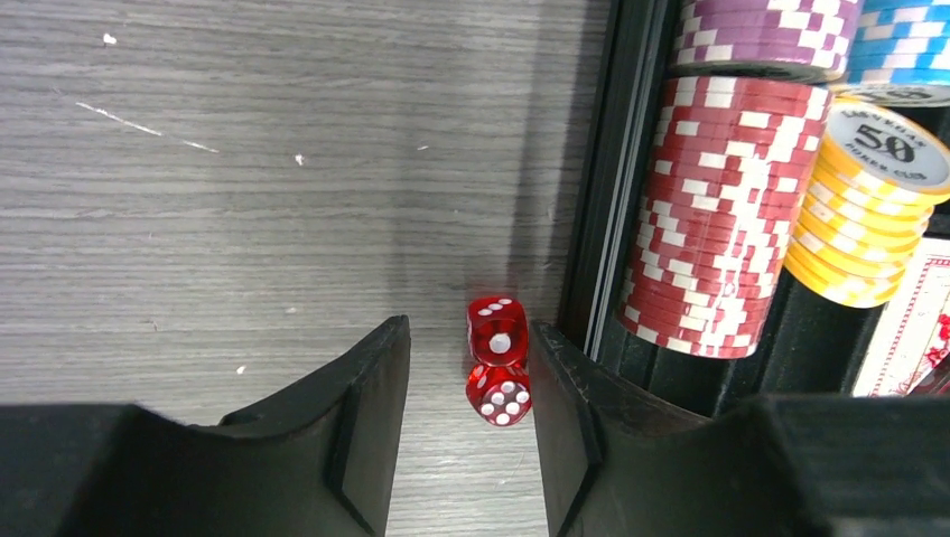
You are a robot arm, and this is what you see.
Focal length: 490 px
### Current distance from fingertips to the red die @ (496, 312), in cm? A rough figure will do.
1 cm.

